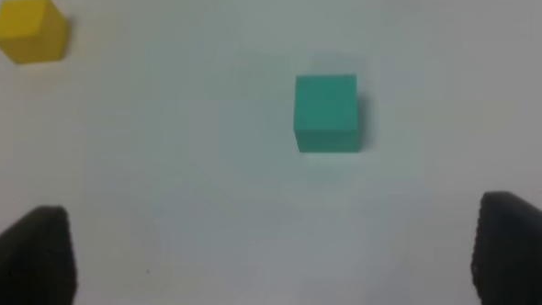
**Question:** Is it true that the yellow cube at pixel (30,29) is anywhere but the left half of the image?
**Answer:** no

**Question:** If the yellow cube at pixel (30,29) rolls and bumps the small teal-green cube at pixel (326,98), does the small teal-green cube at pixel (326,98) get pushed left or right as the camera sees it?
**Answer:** right

